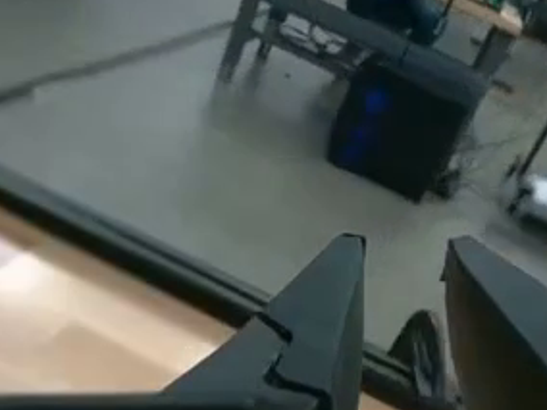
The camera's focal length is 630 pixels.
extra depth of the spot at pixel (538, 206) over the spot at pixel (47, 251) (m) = 2.19
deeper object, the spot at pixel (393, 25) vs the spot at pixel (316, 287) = spot at pixel (393, 25)
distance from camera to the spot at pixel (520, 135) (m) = 3.29
